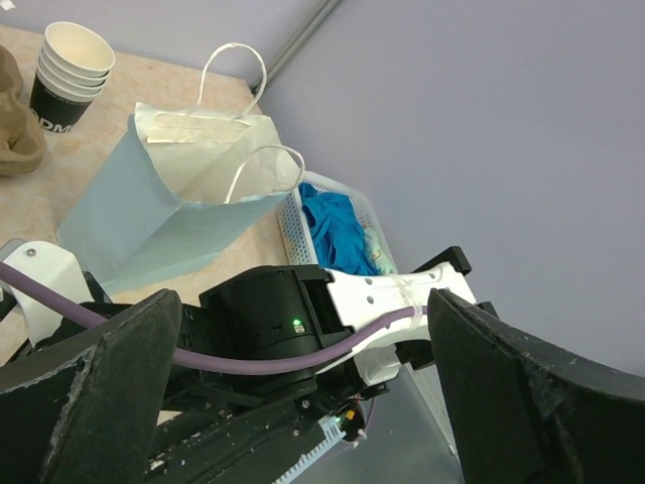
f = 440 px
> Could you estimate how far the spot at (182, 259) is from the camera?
0.618 metres
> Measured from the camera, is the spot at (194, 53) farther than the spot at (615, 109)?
Yes
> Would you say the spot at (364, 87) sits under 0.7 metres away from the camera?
No
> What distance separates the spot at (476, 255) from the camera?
0.931 metres
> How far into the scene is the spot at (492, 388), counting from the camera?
0.100 metres
